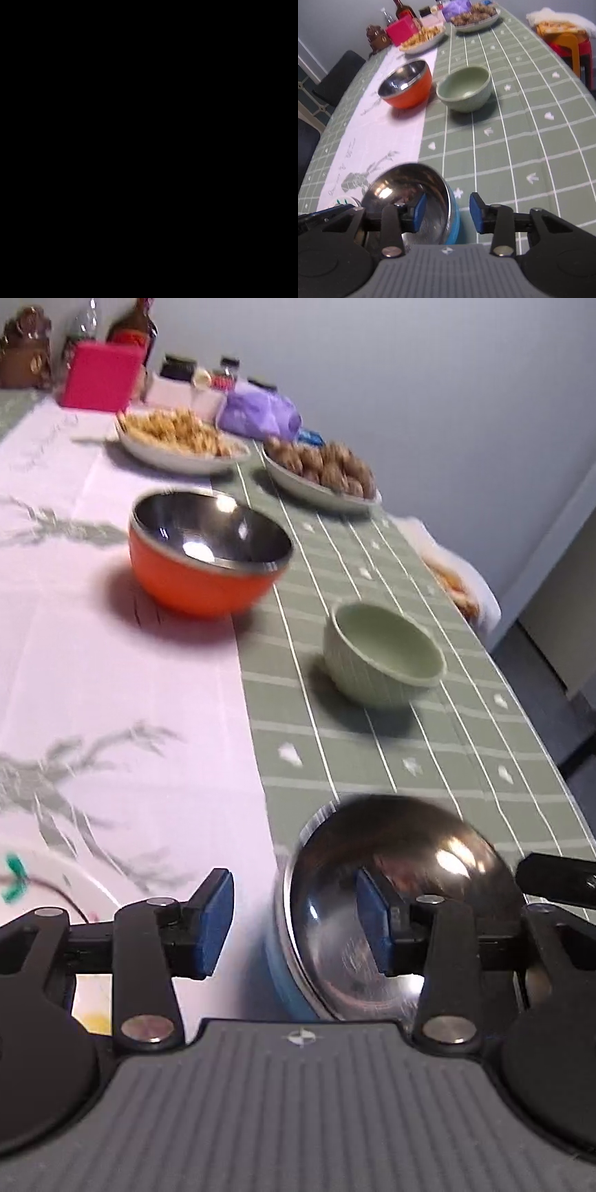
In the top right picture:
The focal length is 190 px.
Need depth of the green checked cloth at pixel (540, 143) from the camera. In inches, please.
9.4 inches

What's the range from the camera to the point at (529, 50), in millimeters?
372 millimeters

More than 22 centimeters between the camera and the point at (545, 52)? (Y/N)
Y

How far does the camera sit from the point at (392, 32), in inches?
30.5 inches

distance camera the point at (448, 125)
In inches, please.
13.4 inches

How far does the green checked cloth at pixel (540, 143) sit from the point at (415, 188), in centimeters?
17.4 centimeters

